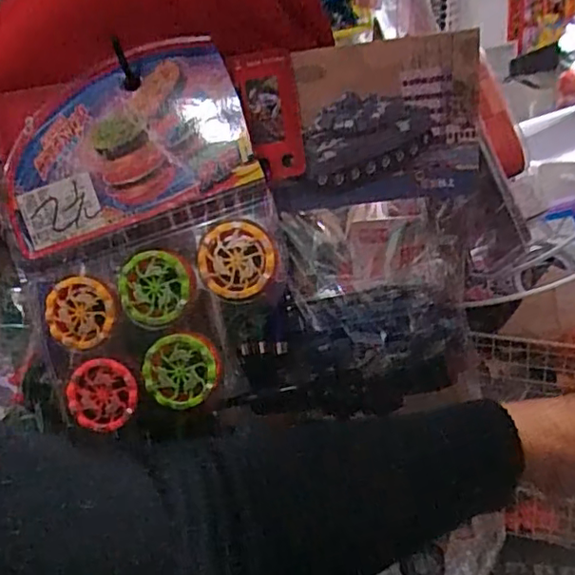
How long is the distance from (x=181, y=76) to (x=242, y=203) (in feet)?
0.248

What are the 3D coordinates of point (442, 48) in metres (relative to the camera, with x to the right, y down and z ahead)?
(0.082, -0.126, 0.321)

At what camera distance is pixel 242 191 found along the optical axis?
340 millimetres

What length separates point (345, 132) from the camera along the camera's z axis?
35.0 cm

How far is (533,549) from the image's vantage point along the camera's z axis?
471mm

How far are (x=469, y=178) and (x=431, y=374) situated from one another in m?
0.123

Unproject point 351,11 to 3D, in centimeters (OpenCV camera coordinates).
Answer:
(5.7, -24.6, 54.1)

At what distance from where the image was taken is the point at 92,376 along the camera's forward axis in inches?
13.65

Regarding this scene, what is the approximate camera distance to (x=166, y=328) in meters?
0.346

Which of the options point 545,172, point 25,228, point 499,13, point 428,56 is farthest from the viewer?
point 499,13

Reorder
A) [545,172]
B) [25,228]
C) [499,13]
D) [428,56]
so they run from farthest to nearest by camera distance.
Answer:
[499,13]
[545,172]
[25,228]
[428,56]

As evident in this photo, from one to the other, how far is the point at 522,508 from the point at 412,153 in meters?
0.298

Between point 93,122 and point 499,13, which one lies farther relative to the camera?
point 499,13

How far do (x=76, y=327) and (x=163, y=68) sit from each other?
0.511ft

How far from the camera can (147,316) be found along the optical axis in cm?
34.6

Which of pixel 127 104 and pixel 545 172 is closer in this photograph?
pixel 127 104

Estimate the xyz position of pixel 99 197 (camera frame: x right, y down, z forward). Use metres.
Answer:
(-0.109, -0.052, 0.351)

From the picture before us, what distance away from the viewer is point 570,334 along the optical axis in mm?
426

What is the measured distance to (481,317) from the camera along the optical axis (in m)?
0.453

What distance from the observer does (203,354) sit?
0.332 m

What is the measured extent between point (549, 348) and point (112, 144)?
0.335m

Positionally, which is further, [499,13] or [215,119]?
[499,13]

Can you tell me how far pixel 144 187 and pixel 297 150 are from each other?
0.091m
